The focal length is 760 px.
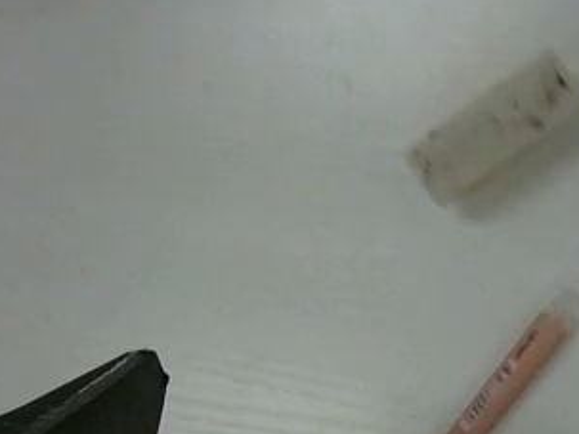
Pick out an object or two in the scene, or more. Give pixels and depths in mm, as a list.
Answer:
- red pen (482,425): 248 mm

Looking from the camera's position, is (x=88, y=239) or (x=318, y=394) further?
(x=88, y=239)

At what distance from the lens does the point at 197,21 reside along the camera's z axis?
0.918 ft

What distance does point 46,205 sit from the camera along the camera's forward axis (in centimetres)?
30.9

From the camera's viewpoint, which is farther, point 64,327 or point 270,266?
point 64,327

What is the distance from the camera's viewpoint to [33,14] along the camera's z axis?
306mm

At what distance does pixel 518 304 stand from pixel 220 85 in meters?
0.13

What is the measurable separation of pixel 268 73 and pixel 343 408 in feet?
0.40

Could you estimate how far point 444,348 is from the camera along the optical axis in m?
0.25

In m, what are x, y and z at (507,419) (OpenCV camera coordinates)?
(0.073, 0.068, 0.244)

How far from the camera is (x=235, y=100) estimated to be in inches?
10.86

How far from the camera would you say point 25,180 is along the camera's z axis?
0.31m

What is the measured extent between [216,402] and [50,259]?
0.09 metres

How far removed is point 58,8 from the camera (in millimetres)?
301

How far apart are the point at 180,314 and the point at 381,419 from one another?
85 mm

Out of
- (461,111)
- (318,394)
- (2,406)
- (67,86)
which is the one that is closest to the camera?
(461,111)

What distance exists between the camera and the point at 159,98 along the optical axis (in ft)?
0.94

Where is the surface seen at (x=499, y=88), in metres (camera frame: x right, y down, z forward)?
(0.068, -0.041, 0.239)
